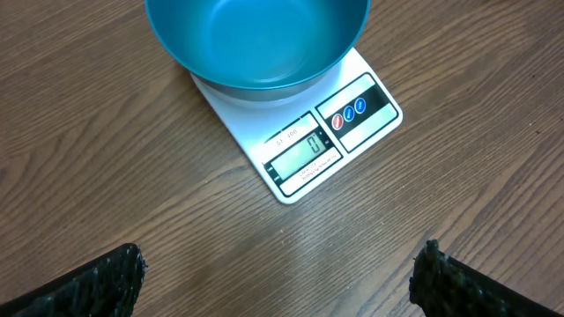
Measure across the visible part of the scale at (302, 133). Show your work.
Physical size: about 15.1 cm
Edges: (238, 143), (360, 55)
Size in the image = sqrt((360 - 238)^2 + (143 - 55)^2) = 150 px
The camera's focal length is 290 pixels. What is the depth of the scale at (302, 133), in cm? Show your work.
Distance from the camera = focal length * physical size / size in the image = 290 * 15.1 / 150 = 29.2 cm
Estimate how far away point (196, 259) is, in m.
0.266
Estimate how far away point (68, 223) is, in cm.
27.0
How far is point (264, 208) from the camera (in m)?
0.278
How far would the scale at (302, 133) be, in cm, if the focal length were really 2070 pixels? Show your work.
Distance from the camera = focal length * physical size / size in the image = 2070 * 15.1 / 150 = 208.4 cm
